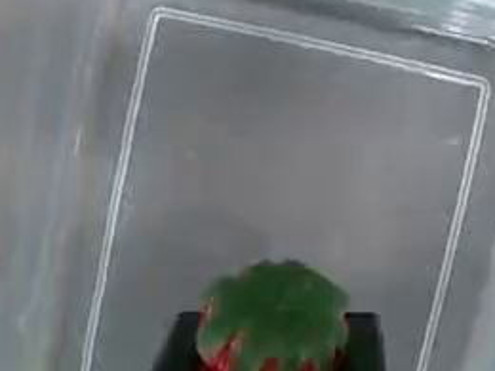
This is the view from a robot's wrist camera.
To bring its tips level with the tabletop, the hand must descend 0.039 m.
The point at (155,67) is 0.000 m above the tabletop.
